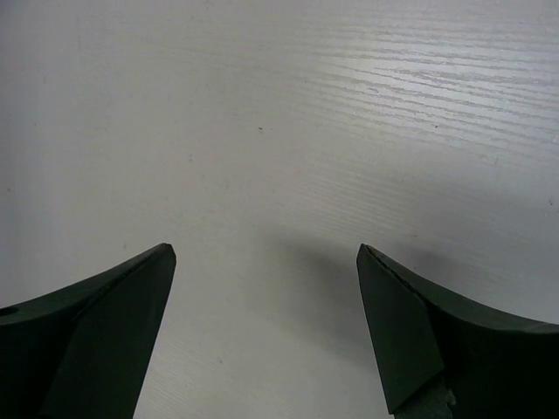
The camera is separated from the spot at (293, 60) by 229 mm.
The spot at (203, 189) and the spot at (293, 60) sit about 122 mm from each other.
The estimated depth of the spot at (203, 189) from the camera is 281 mm.
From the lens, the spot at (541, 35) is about 172 mm away.
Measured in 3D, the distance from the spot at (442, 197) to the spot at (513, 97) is 64 mm.
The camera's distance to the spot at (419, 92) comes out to 200 mm.
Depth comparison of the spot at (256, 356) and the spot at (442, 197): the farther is the spot at (256, 356).
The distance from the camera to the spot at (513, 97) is 181 mm.
